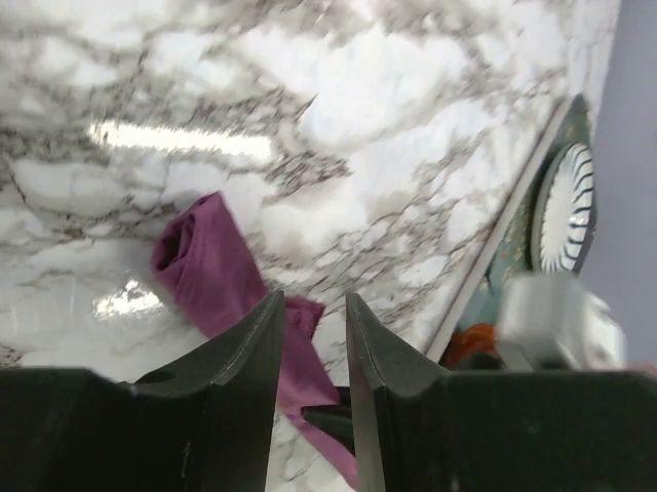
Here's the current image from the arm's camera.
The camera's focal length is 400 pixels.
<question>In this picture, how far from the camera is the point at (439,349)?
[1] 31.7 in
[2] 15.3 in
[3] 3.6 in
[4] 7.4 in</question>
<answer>[2]</answer>
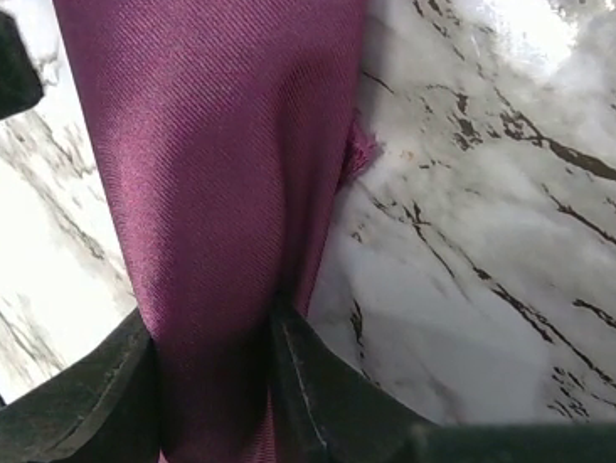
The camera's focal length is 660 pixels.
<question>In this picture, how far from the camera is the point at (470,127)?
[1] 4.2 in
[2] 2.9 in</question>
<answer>[1]</answer>
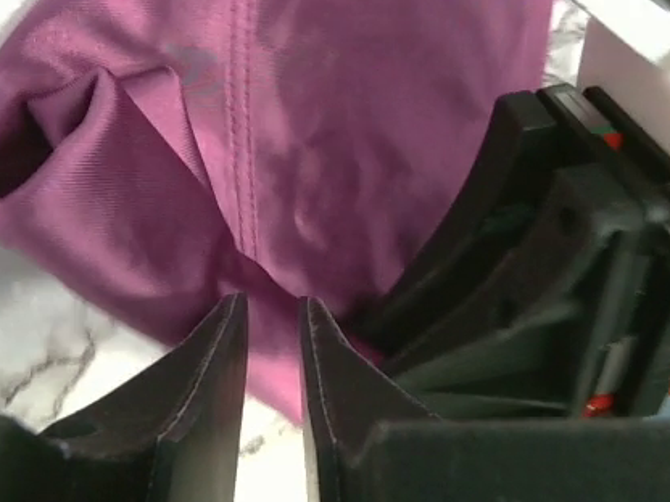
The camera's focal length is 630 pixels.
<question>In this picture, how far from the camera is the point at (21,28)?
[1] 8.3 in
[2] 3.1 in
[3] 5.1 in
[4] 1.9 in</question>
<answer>[3]</answer>
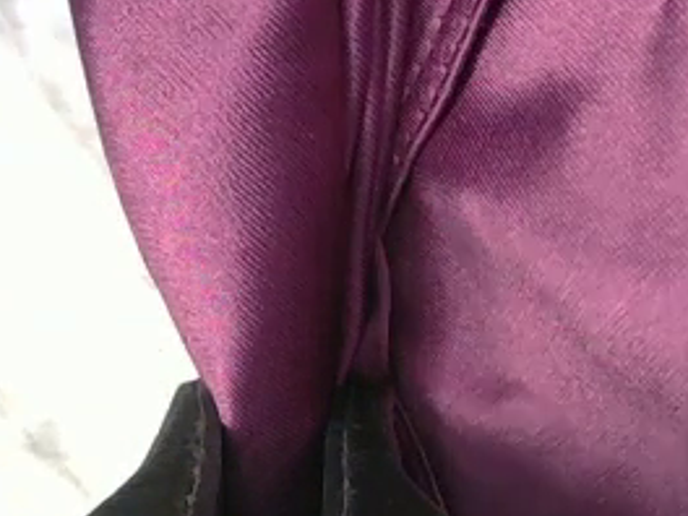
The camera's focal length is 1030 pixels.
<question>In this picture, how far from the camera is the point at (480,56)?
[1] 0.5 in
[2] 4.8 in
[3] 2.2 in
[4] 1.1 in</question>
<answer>[2]</answer>
